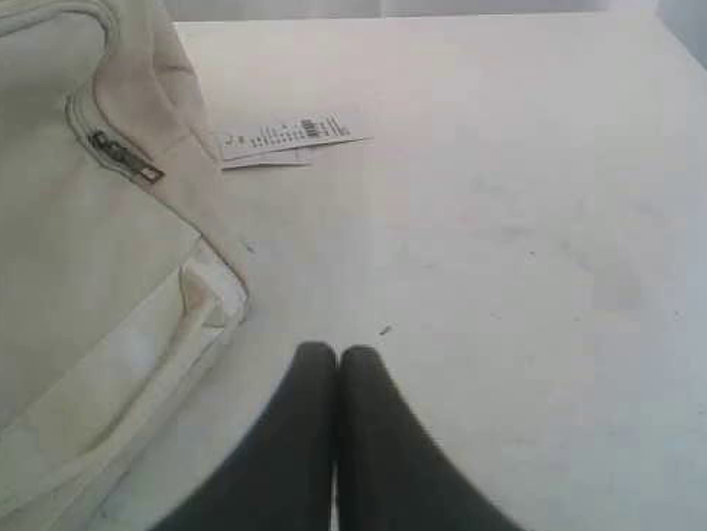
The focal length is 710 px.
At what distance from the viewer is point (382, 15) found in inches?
29.48

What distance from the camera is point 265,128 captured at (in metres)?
0.526

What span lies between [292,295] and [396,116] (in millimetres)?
206

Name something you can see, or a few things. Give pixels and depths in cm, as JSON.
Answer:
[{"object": "white paper label", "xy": [289, 136], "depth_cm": 51.2}]

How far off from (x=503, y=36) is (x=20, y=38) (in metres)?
0.483

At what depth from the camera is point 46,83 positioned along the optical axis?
0.256m

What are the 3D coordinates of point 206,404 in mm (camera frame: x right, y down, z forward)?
(-67, 62, 327)

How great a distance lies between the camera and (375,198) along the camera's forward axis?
44.5cm

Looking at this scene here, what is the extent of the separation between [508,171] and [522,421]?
0.649 feet

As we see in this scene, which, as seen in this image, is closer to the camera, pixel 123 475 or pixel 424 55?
pixel 123 475

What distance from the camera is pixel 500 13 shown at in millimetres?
750

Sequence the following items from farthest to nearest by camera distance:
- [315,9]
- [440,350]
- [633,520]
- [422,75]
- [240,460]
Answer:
[315,9] → [422,75] → [440,350] → [633,520] → [240,460]

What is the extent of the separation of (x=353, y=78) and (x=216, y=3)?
0.243 m

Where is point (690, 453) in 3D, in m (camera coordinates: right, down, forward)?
(0.132, 0.073, 0.293)

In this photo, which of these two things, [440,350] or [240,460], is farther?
[440,350]

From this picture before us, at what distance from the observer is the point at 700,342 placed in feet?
1.109

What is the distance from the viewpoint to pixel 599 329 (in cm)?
34.8

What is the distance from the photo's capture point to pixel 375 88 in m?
0.568
